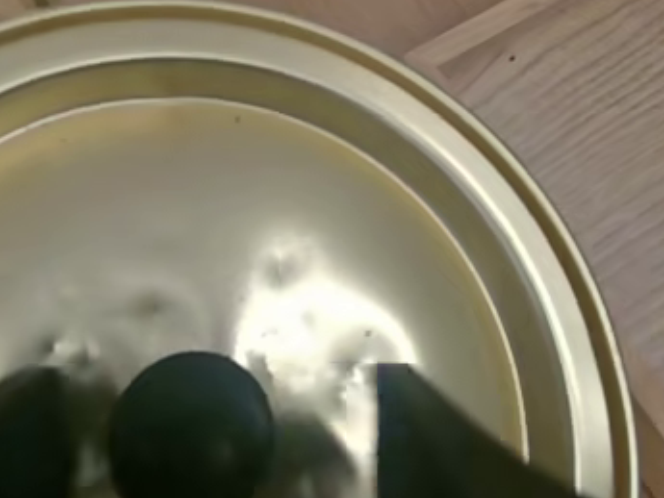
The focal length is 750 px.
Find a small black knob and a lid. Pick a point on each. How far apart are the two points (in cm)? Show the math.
Small black knob: at (193, 429), depth ≈ 10.5 cm
Lid: at (95, 191), depth ≈ 14.3 cm
Gap in the image plane ≈ 4.2 cm
Depth gap = 14.3 − 10.5 = 3.8 cm
Distance = √(gap in the image plane² + depth gap²) = √(4.2² + 3.8²) = 5.7 cm
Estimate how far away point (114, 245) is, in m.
0.14
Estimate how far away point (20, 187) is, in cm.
14.2
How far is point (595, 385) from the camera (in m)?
0.15
